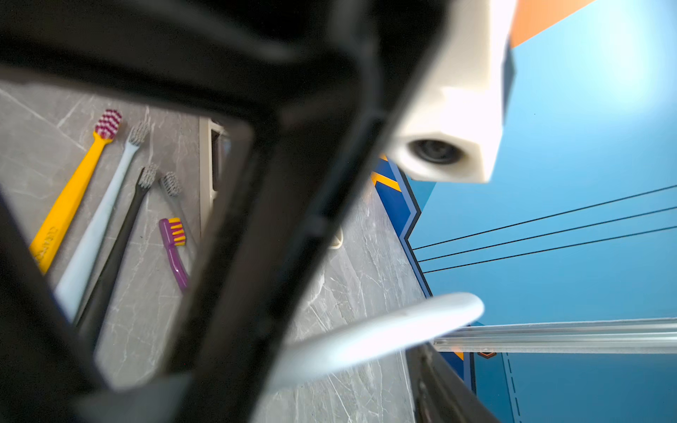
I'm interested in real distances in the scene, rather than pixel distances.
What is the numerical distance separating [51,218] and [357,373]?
37.9 centimetres

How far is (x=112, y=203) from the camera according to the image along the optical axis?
18.6cm

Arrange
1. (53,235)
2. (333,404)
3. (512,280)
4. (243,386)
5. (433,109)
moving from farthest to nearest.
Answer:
(512,280) > (333,404) > (53,235) > (433,109) > (243,386)

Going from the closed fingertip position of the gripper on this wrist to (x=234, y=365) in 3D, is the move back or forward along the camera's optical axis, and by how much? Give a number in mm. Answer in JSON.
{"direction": "back", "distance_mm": 61}

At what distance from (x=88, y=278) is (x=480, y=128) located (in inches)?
9.60

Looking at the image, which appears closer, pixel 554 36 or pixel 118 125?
pixel 118 125

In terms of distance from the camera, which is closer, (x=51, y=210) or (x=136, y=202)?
(x=51, y=210)

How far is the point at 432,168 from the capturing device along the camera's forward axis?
0.09 metres

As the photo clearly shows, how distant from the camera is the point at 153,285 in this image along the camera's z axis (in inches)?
7.68

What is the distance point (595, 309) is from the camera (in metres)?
0.52

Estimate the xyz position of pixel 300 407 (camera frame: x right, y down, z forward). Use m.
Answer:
(-0.034, 0.212, 0.268)

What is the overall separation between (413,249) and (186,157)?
1.925 feet

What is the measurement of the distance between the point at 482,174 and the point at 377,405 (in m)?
0.42

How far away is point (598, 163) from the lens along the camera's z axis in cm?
44.1

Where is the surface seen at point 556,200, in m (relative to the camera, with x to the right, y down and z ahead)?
(0.464, -0.011, 0.486)

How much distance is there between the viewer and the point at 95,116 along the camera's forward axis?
0.20 m

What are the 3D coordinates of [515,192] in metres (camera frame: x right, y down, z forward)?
(0.399, -0.029, 0.512)

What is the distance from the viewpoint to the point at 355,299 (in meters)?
0.41

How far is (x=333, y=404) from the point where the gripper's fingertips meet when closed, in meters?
0.28

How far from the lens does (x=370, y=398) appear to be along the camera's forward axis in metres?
0.37

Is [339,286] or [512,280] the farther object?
[512,280]

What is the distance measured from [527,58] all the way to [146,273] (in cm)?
63.9

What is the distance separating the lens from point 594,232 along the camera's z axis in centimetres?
47.7

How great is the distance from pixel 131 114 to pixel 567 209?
72.5cm

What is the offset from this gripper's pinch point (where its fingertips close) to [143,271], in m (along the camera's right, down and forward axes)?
(-0.153, -0.001, 0.098)

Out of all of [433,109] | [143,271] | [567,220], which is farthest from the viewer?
[567,220]

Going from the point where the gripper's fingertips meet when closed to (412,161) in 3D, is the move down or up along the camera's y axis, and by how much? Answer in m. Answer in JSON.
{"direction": "up", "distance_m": 0.067}
